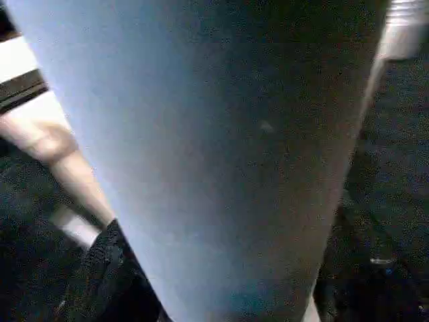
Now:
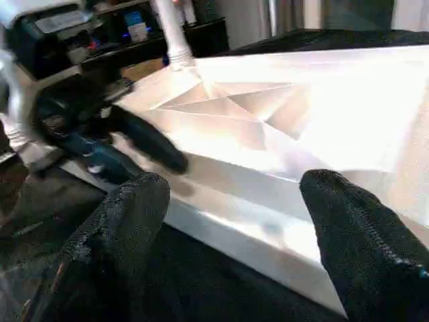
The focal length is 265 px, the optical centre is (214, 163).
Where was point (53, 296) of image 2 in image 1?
on the gripper
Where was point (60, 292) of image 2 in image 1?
on the gripper
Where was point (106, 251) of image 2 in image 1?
on the gripper
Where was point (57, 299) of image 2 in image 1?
on the gripper
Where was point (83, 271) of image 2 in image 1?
on the gripper
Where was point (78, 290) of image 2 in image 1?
on the gripper
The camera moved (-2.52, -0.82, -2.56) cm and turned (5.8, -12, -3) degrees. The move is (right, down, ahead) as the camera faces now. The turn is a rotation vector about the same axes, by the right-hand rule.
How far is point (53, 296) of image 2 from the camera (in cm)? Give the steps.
Match in image 1: it moves with the camera, so can't triangulate
Depth by eye ≈ 5.2 cm
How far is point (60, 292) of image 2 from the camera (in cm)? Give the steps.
Match in image 1: it moves with the camera, so can't triangulate
Depth by eye ≈ 5.3 cm
